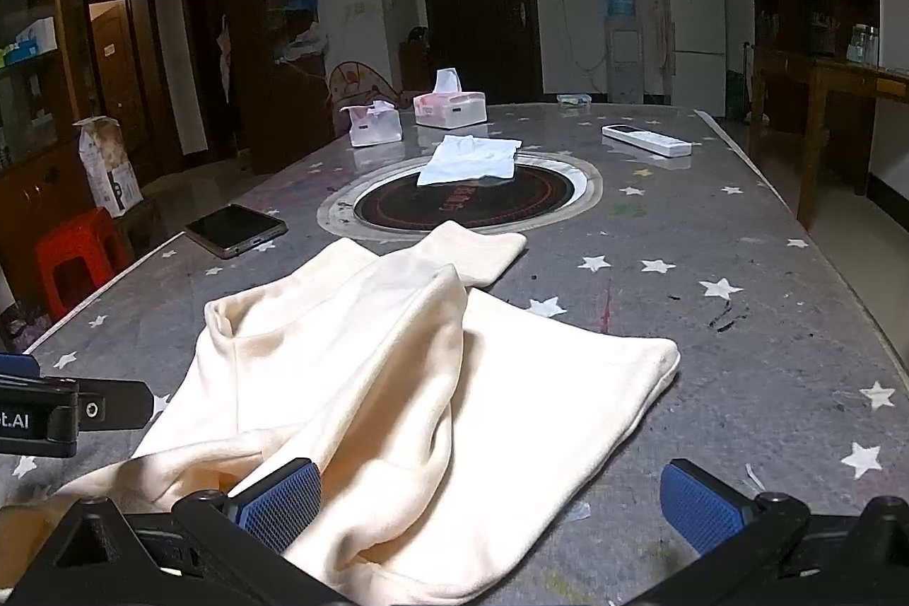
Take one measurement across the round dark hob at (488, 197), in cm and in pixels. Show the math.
Real size ~ 23.3 cm
Edge pixels: (355, 207), (572, 191)
Size in the image = sqrt((572 - 355)**2 + (207 - 191)**2) = 218 px
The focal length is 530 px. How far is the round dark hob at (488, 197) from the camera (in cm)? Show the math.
Depth = focal length * real size / size in the image = 530 * 23.3 / 218 = 56.6 cm
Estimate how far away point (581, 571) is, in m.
0.175
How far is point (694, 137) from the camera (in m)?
0.718
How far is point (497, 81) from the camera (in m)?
4.465
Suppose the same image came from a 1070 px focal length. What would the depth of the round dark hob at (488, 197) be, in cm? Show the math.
Depth = focal length * real size / size in the image = 1070 * 23.3 / 218 = 114.4 cm
